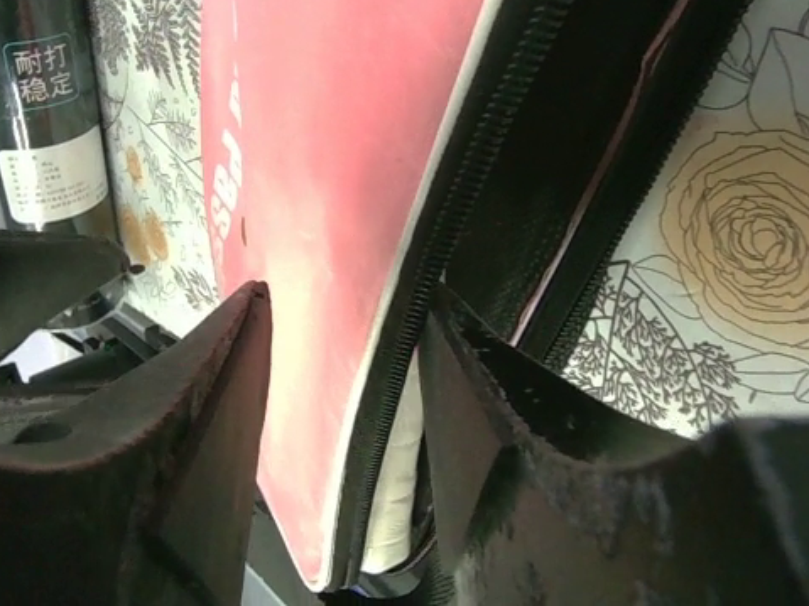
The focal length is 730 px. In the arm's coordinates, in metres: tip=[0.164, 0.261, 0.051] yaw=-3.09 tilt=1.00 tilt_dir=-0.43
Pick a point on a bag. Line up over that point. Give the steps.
Bag: pixel (461, 56)
Spot straight below the gripper: (354, 294)
Error right in the image ≈ 0.024 m
Error up in the image ≈ 0.055 m
Image right, in the arm's axes = (cos(yaw), sin(yaw)) = (cos(-3.09), sin(-3.09)) = (-0.999, -0.052)
Image up, in the arm's axes = (-sin(yaw), cos(yaw)) = (0.052, -0.999)
Move = error right × image right + error up × image up = 0.024 × (-0.999, -0.052) + 0.055 × (0.052, -0.999) = (-0.021, -0.056) m
Target = tip + move = (0.164, 0.261) + (-0.021, -0.056) = (0.143, 0.205) m
Distance to move = √((-0.021)² + (-0.056)²) = 0.060 m
Lined up before the move (within 0.02 m)? 0.060 ≥ 0.02, so no
